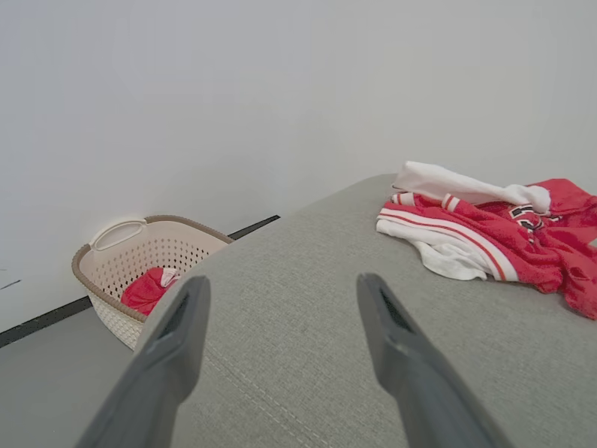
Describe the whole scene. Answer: A grey surface with a rounded edge holds a crumpled pile of red and white clothing on the right. To the left, beyond the edge, a beige perforated basket with some red fabric inside stands near a plain white wall. Two dark gripper fingers reach into view from the bottom.
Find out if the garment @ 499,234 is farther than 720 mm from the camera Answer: no
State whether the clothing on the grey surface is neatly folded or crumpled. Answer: It is lying crumpled in a loose heap.
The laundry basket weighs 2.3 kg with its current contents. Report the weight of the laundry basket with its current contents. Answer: The laundry basket weighs 2.3 kg with its current contents.
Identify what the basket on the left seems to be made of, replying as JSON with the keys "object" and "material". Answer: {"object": "basket", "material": "plastic"}
